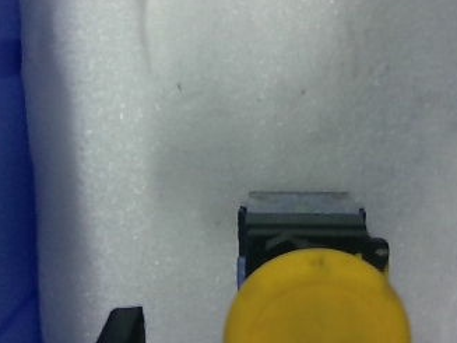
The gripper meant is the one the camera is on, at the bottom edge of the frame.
Q1. Which way is the foam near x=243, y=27 from the fingertips, left or right, and how far? Reply in plain English.
A1. I'd say 0.017 m to the left.

Q2. camera to the foam distance pls
Reply in plain English.
A2. Looks like 0.204 m.

